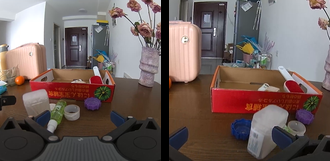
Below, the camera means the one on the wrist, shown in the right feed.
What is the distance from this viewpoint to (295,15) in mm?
1364

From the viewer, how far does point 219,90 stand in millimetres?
298

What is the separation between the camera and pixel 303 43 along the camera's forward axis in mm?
1254

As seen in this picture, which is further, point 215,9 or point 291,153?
point 215,9

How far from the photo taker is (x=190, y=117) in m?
0.286

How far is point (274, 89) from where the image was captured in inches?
16.73

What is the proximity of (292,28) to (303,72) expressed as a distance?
0.564 metres

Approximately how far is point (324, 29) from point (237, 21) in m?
2.514

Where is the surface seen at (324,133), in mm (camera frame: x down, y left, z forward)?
(130, -203, 288)

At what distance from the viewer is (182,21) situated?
1.542ft

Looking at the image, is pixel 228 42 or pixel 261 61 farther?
pixel 228 42

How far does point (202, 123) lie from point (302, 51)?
127.6 centimetres

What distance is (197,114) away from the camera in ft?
1.003

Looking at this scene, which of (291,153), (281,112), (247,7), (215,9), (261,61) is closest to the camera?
(291,153)

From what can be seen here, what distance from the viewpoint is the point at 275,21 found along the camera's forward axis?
197.9 centimetres

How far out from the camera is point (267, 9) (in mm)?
2310

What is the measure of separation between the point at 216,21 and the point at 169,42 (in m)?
4.328

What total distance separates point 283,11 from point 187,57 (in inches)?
66.77

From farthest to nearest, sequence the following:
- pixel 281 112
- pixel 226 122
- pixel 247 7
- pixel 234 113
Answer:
pixel 247 7, pixel 234 113, pixel 226 122, pixel 281 112

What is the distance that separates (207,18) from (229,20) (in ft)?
2.585

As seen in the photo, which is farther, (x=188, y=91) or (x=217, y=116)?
(x=188, y=91)

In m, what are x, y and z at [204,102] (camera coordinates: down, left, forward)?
(0.063, 0.130, 0.362)

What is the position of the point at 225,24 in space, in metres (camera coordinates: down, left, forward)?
(-1.979, 0.786, 4.280)
